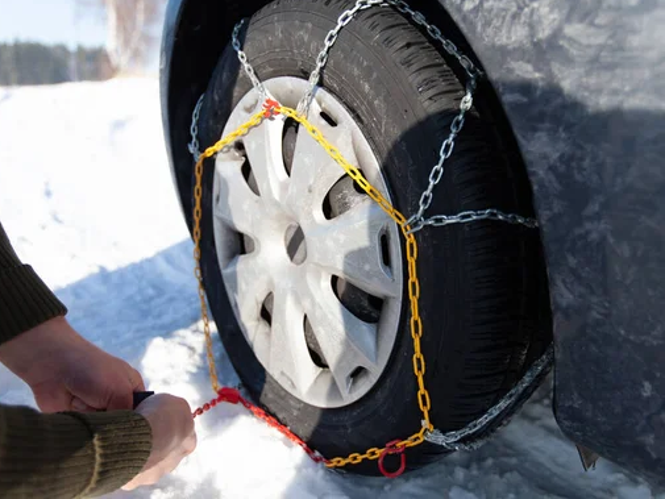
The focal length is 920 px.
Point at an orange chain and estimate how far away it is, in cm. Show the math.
Pixel: (411, 288)
Edge pixels: (250, 117), (387, 475)
Apparent span = sqrt((387 - 250)**2 + (475 - 117)**2) = 383 px
Real span ~ 46.1 cm
Distance = focal length * real span / apparent span = 920 * 46.1 / 383 = 110.7 cm
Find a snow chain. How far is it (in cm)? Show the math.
Pixel: (390, 210)
Edge pixels: (327, 36), (402, 470)
Apparent span = sqrt((402 - 327)**2 + (470 - 36)**2) = 440 px
Real span ~ 52.1 cm
Distance = focal length * real span / apparent span = 920 * 52.1 / 440 = 108.9 cm
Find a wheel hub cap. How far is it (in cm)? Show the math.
Pixel: (308, 249)
Edge pixels: (271, 80), (340, 404)
Apparent span = sqrt((340 - 271)**2 + (404 - 80)**2) = 331 px
Real span ~ 44.1 cm
Distance = focal length * real span / apparent span = 920 * 44.1 / 331 = 122.6 cm
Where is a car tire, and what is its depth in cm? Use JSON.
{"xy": [449, 258], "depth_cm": 104.1}
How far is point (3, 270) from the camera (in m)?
1.03
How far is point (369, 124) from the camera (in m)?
1.10
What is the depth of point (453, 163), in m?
1.03
